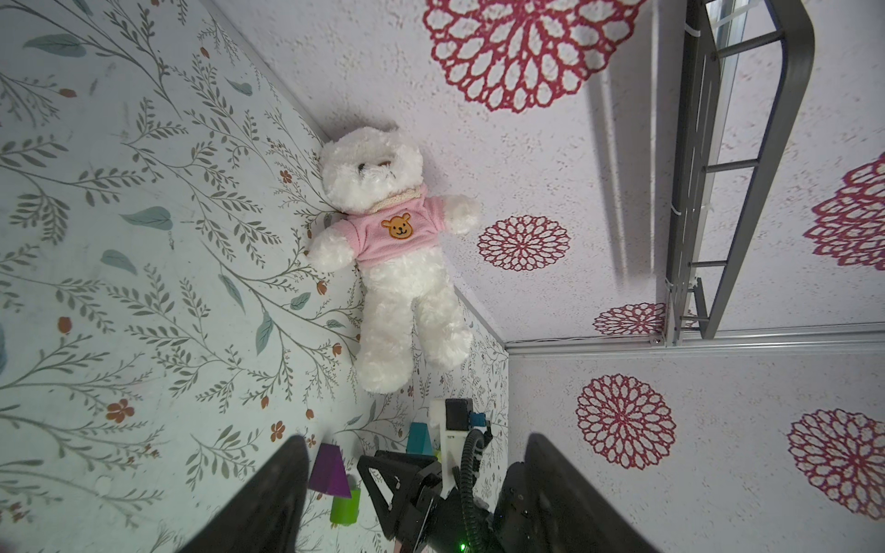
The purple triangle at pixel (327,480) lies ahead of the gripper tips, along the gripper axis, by 5.1 inches.
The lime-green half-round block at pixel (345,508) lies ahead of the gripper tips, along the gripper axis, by 5.0 inches.
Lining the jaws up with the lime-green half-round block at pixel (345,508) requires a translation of 3.2 inches left and 10.7 inches down.
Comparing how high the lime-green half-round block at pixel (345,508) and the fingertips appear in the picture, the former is lower.
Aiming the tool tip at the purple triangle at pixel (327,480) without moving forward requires 3.7 inches left and 9.0 inches down.
